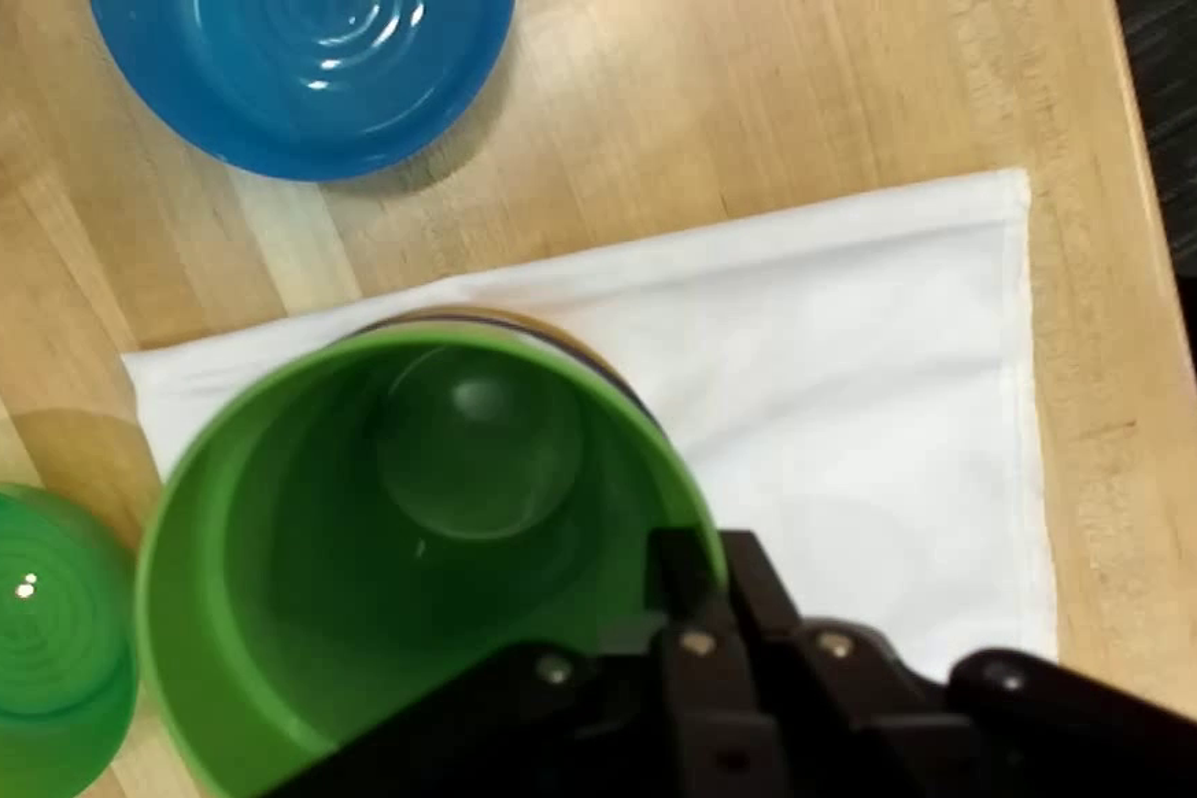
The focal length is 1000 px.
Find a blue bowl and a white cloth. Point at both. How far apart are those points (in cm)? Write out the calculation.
Blue bowl: at (307, 87), depth ≈ 33.0 cm
White cloth: at (813, 327), depth ≈ 34.5 cm
Gap across the image ≈ 18.7 cm
Depth gap = 34.5 - 33.0 = 1.5 cm
Distance = √(gap across the image² + depth gap²) = √(18.7² + 1.5²) = 18.8 cm
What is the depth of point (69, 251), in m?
0.349
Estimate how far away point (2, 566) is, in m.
0.362
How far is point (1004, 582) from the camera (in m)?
0.370
